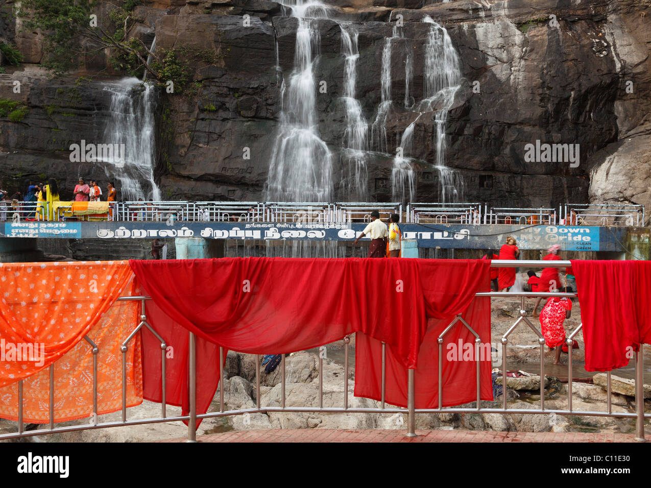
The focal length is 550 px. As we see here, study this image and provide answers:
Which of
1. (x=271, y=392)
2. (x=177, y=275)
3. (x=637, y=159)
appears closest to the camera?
(x=177, y=275)

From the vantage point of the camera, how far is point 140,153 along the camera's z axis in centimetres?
2928

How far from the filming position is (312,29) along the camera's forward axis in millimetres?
31046

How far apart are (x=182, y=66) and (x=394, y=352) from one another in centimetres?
2899

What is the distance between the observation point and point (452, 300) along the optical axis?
5.03m

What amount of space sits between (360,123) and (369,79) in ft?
9.07

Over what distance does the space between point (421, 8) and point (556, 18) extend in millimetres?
8063

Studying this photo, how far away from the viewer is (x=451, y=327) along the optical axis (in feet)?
16.6

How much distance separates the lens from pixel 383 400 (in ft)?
16.3

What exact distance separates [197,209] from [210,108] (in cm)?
614

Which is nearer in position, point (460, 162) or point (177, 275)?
point (177, 275)

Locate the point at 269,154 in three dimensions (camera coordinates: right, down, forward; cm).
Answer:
(-295, -472, 2912)

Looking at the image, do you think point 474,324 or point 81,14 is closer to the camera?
point 474,324

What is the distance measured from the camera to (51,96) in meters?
29.7

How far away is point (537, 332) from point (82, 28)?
35299 millimetres

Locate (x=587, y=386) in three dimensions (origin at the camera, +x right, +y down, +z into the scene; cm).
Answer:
(397, 215, 832)

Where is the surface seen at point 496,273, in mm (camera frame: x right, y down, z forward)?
(4142, 714, 13357)

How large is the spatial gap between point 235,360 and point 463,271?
6742 mm

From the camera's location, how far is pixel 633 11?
29806 mm

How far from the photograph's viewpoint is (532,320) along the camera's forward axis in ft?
46.0

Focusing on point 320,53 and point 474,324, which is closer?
point 474,324

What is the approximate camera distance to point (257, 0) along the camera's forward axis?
3361cm

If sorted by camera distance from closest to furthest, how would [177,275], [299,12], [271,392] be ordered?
[177,275], [271,392], [299,12]
